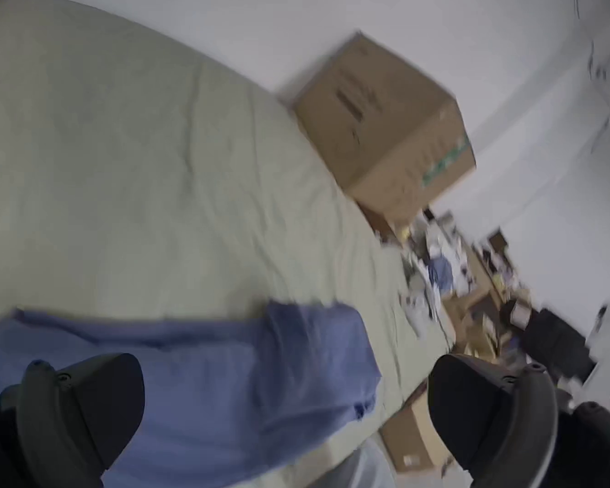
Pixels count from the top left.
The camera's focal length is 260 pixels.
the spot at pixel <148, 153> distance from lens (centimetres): 31.0
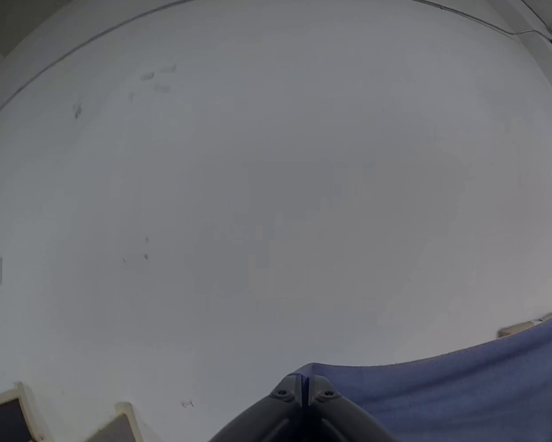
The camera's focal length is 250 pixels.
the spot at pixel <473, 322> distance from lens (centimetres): 70.4
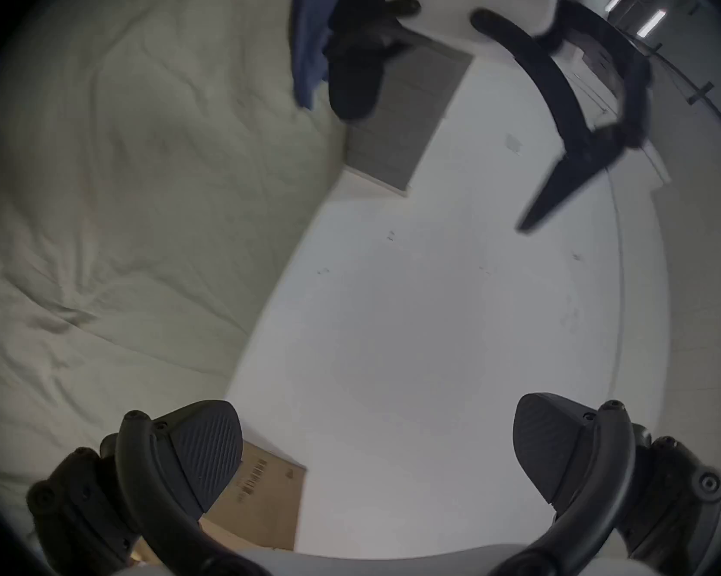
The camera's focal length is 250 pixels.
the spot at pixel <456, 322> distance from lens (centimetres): 122.4
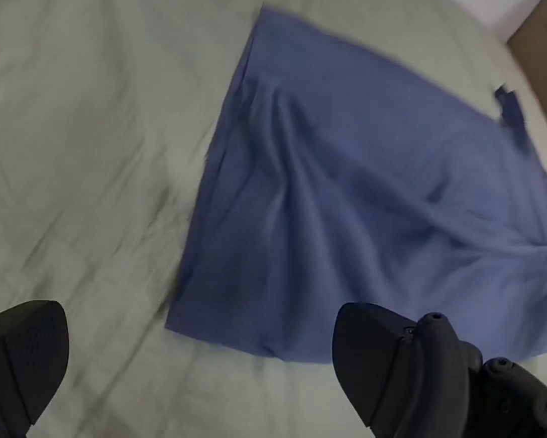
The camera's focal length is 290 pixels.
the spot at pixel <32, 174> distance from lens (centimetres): 13.9
